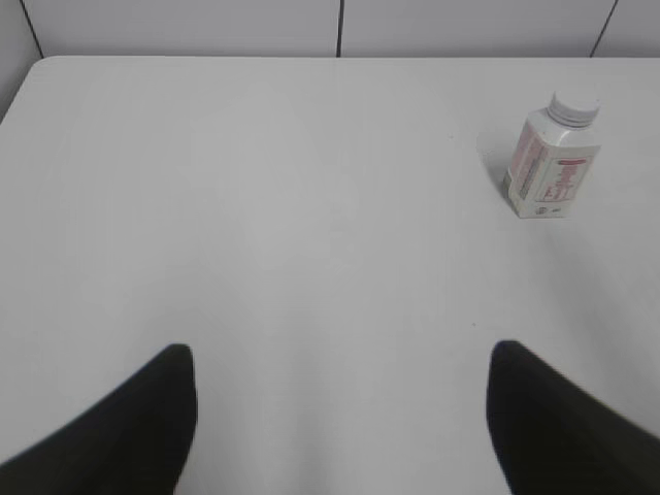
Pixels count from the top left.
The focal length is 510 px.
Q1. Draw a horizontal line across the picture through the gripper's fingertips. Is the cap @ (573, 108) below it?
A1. no

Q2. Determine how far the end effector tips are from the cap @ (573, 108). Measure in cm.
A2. 34.5 centimetres

